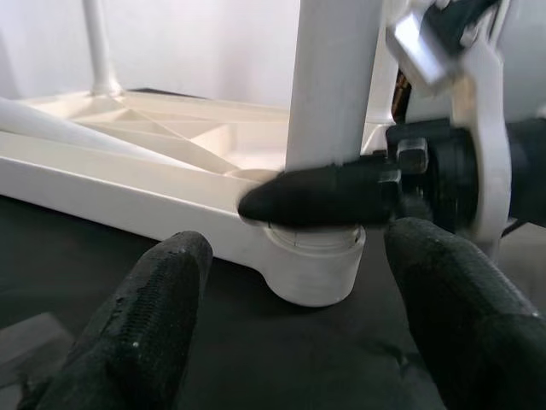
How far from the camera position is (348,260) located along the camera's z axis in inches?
8.39

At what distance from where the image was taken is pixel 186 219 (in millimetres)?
230

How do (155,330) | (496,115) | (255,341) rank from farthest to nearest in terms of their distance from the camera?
(255,341)
(496,115)
(155,330)

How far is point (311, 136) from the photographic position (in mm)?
187

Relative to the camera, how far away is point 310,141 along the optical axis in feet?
0.617

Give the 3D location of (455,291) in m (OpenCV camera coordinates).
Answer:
(0.034, 0.016, 0.065)

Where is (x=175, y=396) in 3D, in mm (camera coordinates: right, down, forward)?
(-21, 39, 70)

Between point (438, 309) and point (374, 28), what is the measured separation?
0.138 m

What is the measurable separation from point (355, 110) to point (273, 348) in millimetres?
135

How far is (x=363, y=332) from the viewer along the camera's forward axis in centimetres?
20.5

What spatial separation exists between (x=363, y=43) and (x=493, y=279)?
5.27 inches

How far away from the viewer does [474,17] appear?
0.137m

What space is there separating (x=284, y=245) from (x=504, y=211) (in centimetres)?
11.5

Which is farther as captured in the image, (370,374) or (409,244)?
(370,374)

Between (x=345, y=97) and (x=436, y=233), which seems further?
(x=345, y=97)

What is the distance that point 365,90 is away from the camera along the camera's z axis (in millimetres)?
177

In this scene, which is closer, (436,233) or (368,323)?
(436,233)

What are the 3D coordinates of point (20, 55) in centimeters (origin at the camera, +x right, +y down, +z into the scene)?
(-51.0, -29.7, 68.6)

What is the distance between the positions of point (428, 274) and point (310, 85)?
128 millimetres

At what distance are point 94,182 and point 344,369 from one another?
21.2cm

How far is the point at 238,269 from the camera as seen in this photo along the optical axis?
9.60 inches

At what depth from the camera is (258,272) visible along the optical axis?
0.797ft

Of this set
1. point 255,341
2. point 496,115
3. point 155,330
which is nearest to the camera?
point 155,330
